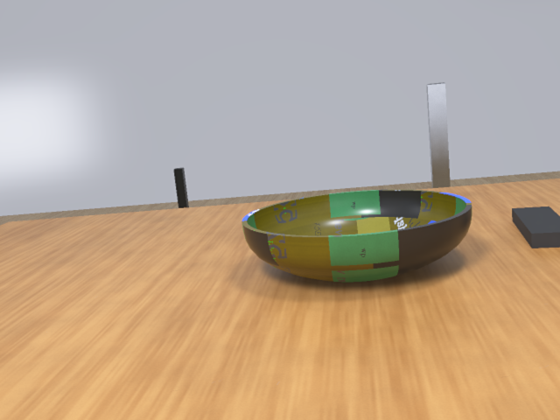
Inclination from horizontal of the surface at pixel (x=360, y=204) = 77°
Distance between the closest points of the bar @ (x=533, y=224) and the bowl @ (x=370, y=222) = 2.0 inches
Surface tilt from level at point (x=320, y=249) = 83°
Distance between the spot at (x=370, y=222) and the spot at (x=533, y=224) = 5.1 inches
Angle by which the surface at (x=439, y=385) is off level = 0°
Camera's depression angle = 10°
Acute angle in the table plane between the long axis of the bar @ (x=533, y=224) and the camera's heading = 13°
